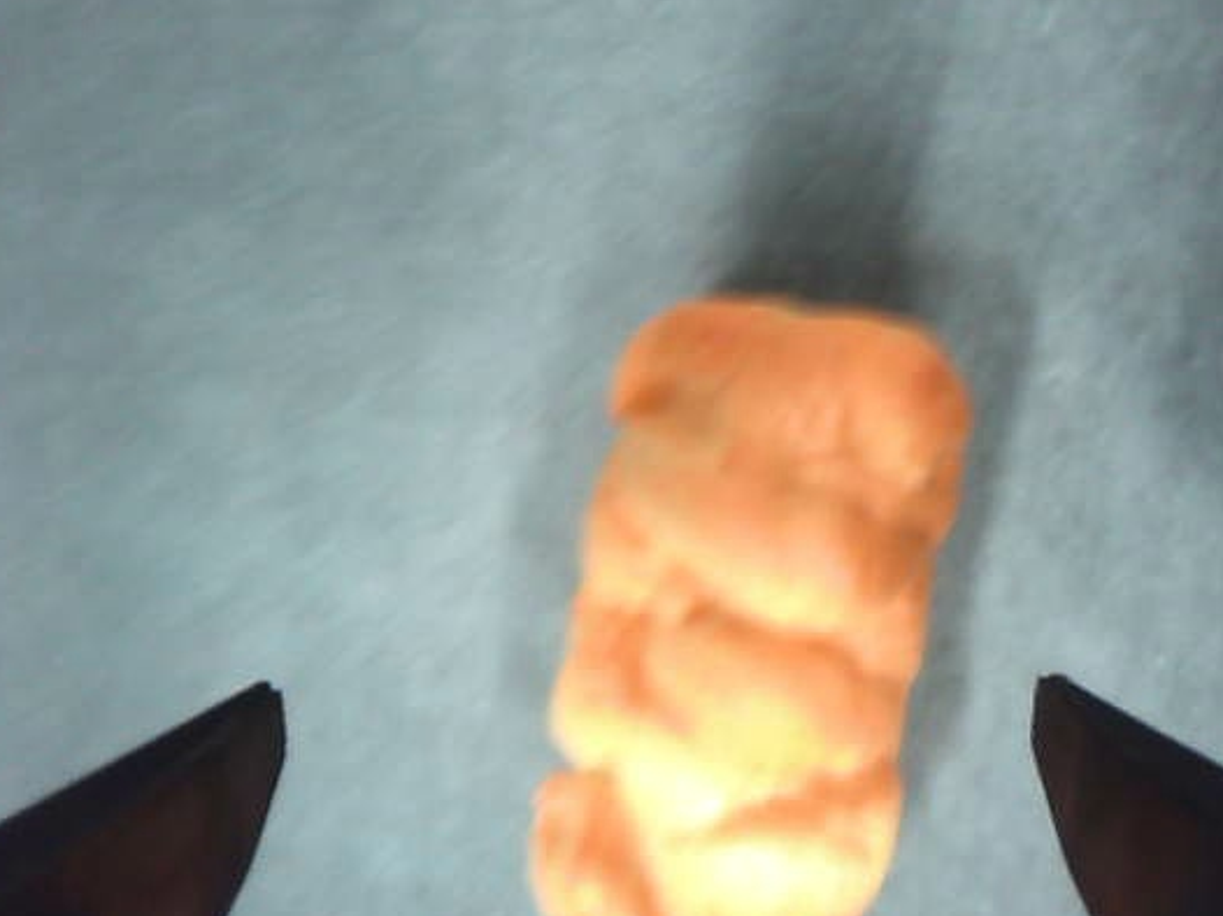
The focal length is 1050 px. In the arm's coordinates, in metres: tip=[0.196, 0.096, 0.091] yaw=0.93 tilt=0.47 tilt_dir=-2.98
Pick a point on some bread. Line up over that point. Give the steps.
Bread: at (745, 652)
Spot straight below the gripper: (744, 649)
Error right in the picture ≈ 0.001 m
Error up in the picture ≈ -0.001 m
Picture right, in the arm's axes = (cos(yaw), sin(yaw)) = (cos(0.93), sin(0.93)) = (0.598, 0.802)
Picture up, in the arm's axes = (-sin(yaw), cos(yaw)) = (-0.802, 0.598)
Move = error right × picture right + error up × picture up = 0.001 × (0.598, 0.802) + (-0.001) × (-0.802, 0.598) = (0.001, 0.000) m
New position = tip + move = (0.196, 0.096) + (0.001, 0.000) = (0.197, 0.096) m
Distance to move = √(0.001² + 0.000²) = 0.001 m
Lined up before the move (within 0.02 m)? 0.001 < 0.02, so yes
